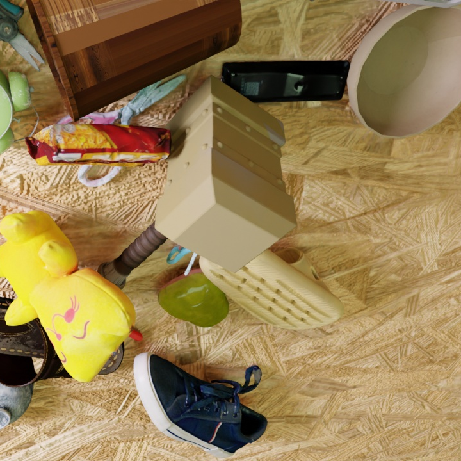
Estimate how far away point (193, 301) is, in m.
0.78
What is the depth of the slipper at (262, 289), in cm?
78.5
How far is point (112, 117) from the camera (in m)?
0.64
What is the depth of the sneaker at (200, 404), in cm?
89.1
